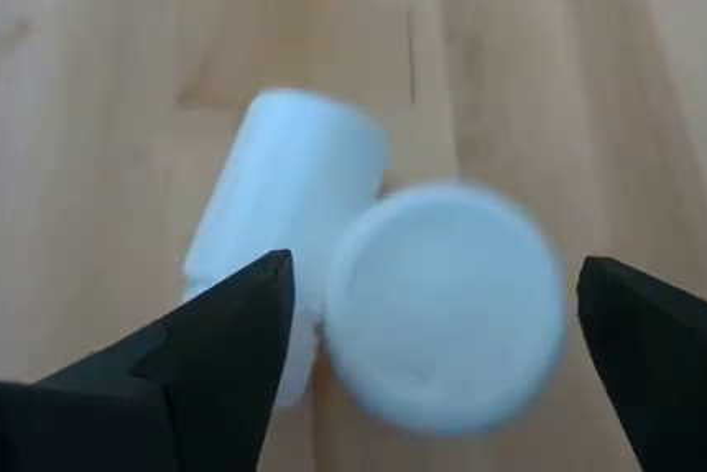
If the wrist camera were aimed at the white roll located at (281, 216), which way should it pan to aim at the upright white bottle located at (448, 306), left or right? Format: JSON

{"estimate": "right"}

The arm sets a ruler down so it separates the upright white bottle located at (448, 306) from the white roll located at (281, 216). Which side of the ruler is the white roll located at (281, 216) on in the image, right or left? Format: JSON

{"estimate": "left"}

